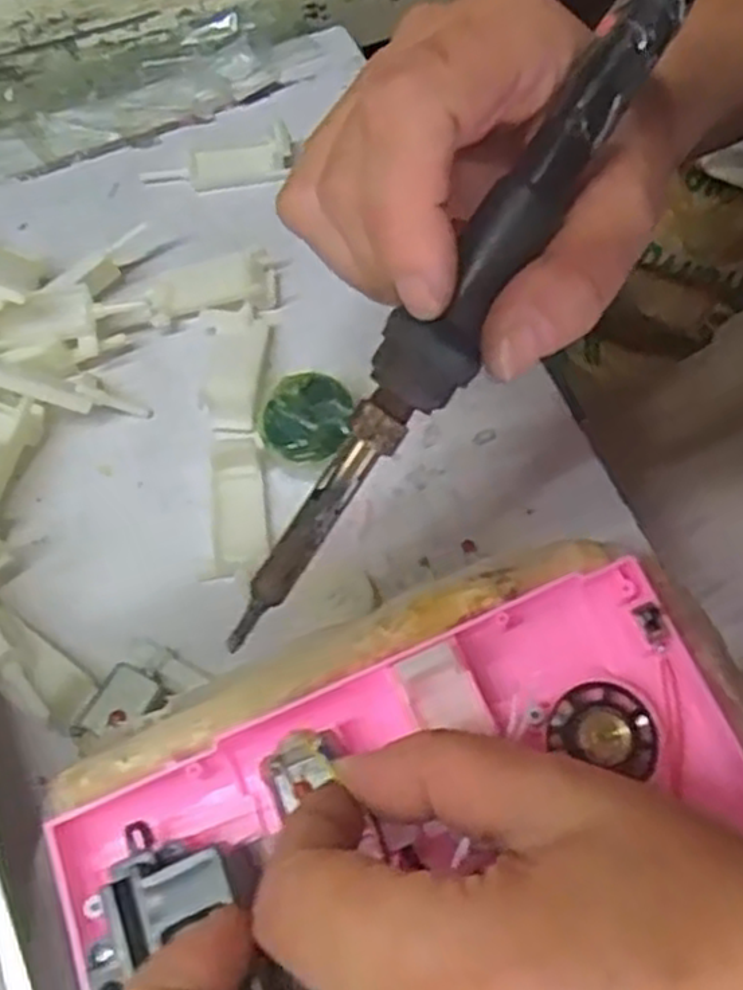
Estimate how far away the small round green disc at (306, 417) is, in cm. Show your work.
Opposite edges: (258, 415), (351, 415)
Real span ≈ 3.1 cm
Span in pixels = 351 − 258 = 93 px
Focal length ≈ 920 px
Distance from the camera = focal length × real span / span in pixels = 920 × 3.1 / 93 = 30.7 cm
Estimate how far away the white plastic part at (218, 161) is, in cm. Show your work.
Opposite edges: (142, 182), (289, 132)
Real span ≈ 6.1 cm
Span in pixels = √((289 − 142)² + (182 − 132)²) = 155 px
Distance from the camera = focal length × real span / span in pixels = 920 × 6.1 / 155 = 36.2 cm
